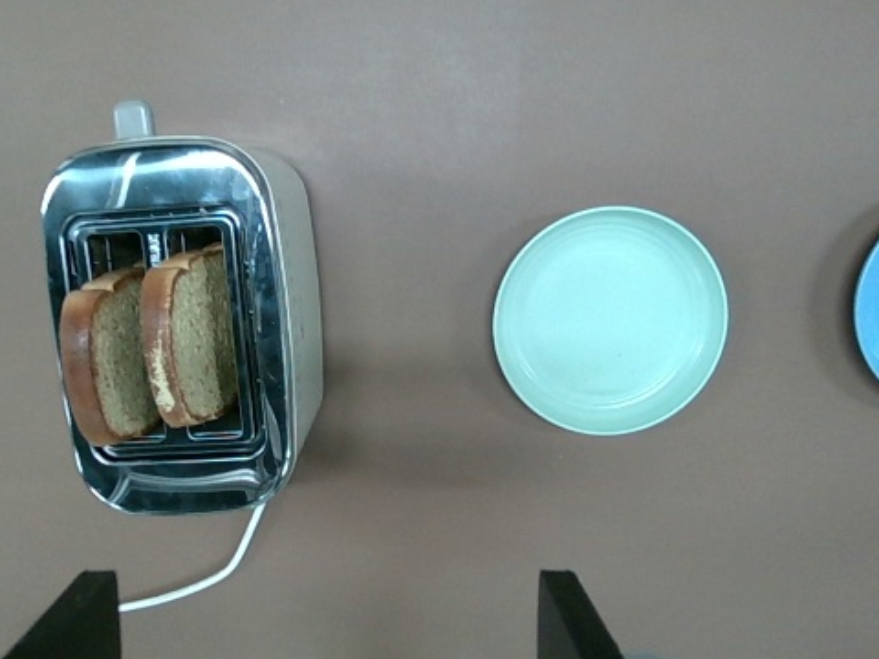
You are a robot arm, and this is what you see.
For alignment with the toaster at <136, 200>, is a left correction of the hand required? yep
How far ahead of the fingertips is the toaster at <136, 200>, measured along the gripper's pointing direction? 28.4 cm
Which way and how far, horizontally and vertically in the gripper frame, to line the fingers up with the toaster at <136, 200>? 13.8 cm left, 10.8 cm up
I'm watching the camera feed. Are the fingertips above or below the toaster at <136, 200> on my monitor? below
